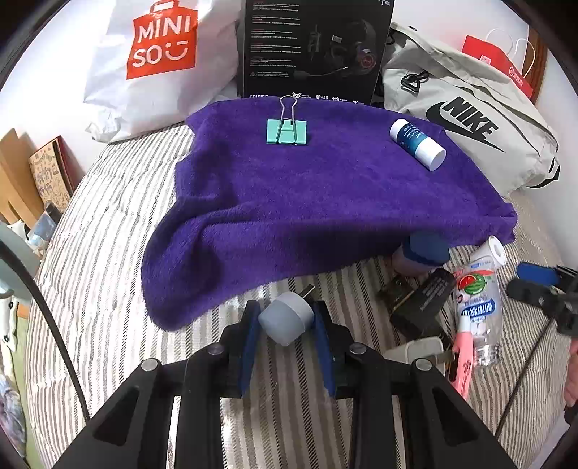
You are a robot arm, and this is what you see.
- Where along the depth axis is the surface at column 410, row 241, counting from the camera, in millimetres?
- about 121mm
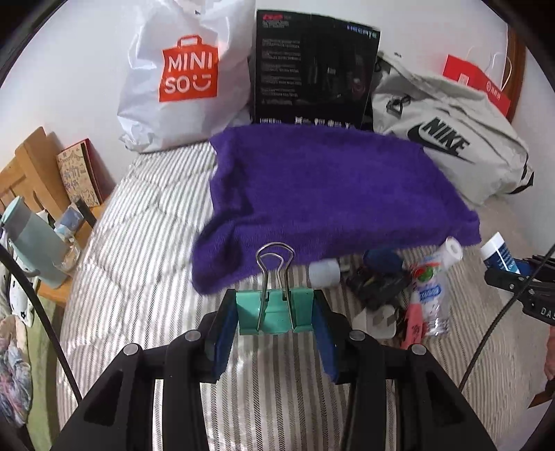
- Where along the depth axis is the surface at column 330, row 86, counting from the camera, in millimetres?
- about 291mm
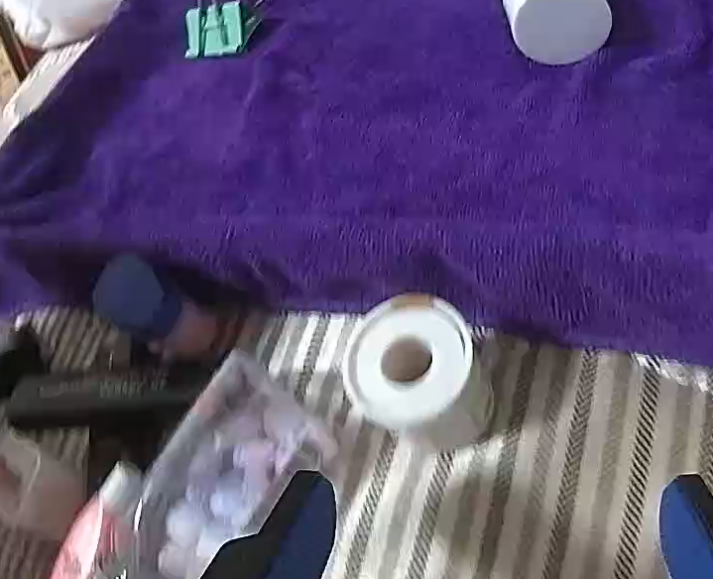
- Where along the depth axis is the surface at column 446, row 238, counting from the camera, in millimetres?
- about 135mm
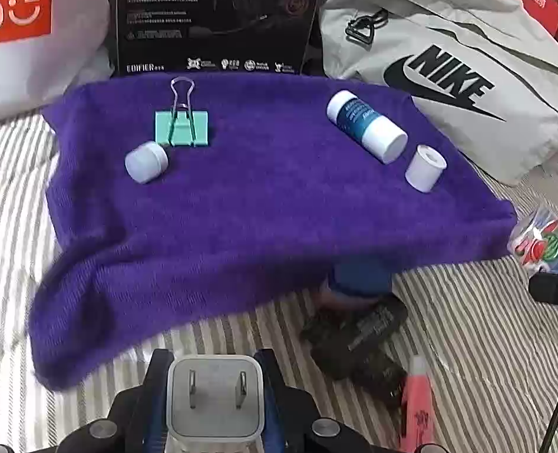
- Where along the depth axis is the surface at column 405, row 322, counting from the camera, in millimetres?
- about 215mm
